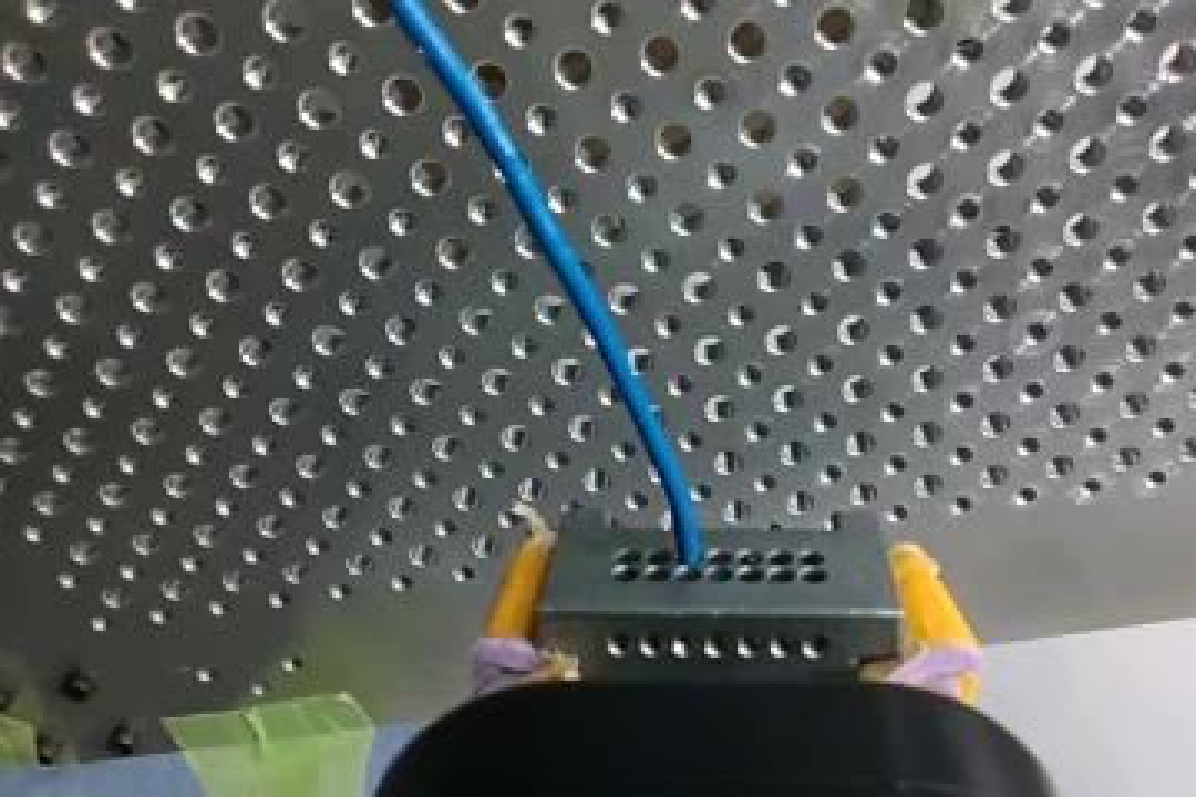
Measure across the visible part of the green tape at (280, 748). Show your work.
Actual span ≈ 6.8 cm
Opposite edges: (181, 745), (370, 745)
Span in the image = 370 - 181 = 189 px
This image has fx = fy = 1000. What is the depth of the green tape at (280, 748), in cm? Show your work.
Depth = focal length × actual span / span in the image = 1000 × 6.8 / 189 = 36.0 cm
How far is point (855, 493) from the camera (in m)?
0.315
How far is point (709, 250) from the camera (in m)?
0.260
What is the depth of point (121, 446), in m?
0.287
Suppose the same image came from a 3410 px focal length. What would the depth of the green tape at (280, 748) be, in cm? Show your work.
Depth = focal length × actual span / span in the image = 3410 × 6.8 / 189 = 122.7 cm
